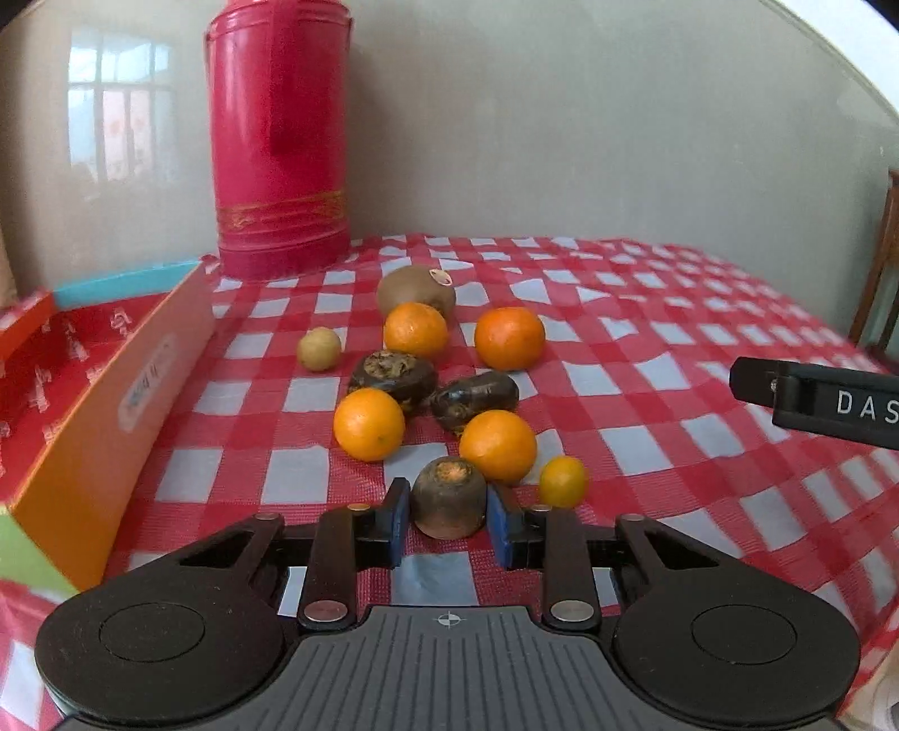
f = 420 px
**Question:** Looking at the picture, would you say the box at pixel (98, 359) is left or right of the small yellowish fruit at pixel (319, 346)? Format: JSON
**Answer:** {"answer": "left"}

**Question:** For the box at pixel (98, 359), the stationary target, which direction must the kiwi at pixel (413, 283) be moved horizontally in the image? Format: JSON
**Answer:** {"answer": "left"}

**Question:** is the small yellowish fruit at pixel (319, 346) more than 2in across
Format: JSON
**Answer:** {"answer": false}

